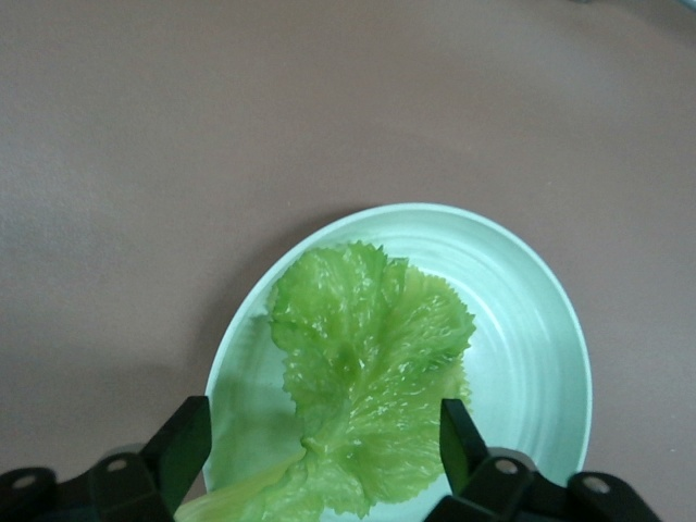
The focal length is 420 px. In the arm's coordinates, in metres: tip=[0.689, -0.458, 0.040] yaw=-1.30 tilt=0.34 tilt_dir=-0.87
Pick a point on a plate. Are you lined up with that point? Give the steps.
Plate: pixel (525, 359)
Going straight down, the gripper lands at: (319, 417)
Offset right in the image ≈ 0.123 m
Offset up in the image ≈ 0.012 m
Image right, in the arm's axes = (cos(yaw), sin(yaw)) = (cos(-1.30), sin(-1.30)) = (0.267, -0.964)
Image up, in the arm's axes = (-sin(yaw), cos(yaw)) = (0.964, 0.267)
Move = offset right · image right + offset up · image up = 0.123 · (0.267, -0.964) + 0.012 · (0.964, 0.267) = (0.044, -0.115) m
Target = tip + move = (0.689, -0.458) + (0.044, -0.115) = (0.733, -0.573) m
Distance to move = √(0.044² + (-0.115)²) = 0.123 m
Lined up (within 0.02 m)? 0.123 ≥ 0.02, so no
